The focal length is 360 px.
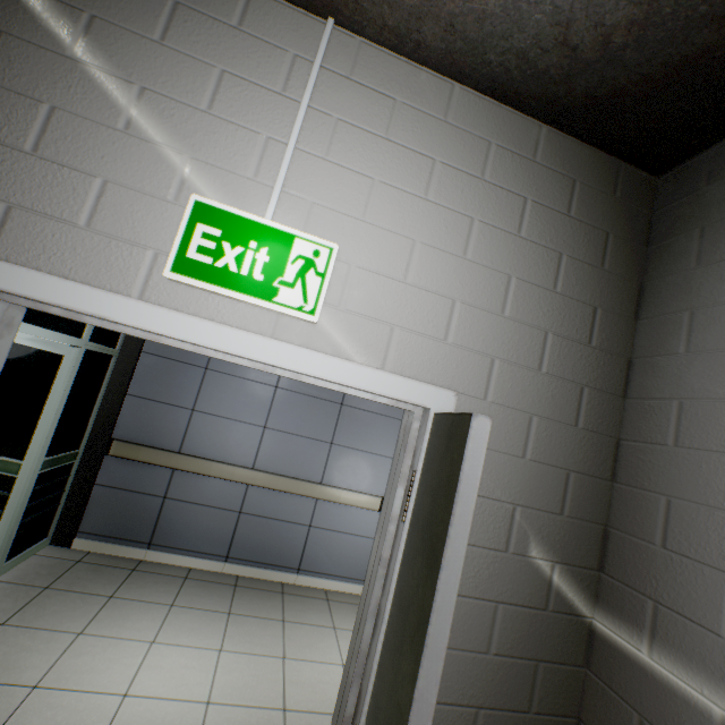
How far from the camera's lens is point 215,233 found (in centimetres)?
113

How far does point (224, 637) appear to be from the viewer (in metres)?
2.98

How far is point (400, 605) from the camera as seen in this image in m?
1.05

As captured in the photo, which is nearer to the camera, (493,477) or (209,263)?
(209,263)

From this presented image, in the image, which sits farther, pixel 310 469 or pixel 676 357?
pixel 310 469

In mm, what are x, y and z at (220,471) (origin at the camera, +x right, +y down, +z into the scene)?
(-1584, 1218, 4039)

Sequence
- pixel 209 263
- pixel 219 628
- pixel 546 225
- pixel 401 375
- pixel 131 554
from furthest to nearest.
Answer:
pixel 131 554 → pixel 219 628 → pixel 546 225 → pixel 401 375 → pixel 209 263

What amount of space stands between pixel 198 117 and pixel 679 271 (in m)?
1.82

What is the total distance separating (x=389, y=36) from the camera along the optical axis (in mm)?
1314

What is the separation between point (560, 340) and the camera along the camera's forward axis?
1.42 meters

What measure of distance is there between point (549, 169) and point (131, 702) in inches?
144

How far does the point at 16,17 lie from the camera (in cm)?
109

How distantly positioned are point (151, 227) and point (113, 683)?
2879mm

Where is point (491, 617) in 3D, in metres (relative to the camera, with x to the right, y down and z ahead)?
(0.44, 0.88, 1.25)

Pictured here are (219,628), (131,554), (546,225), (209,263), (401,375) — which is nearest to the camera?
(209,263)

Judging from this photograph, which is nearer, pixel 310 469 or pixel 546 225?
pixel 546 225

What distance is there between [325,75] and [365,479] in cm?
401

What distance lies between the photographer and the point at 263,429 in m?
4.24

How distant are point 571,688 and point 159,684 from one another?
8.30ft

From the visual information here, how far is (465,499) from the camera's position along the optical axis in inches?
33.5

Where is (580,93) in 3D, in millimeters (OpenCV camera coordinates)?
(805, -993, 1338)

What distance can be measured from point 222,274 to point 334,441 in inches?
138

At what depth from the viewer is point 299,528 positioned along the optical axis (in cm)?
423
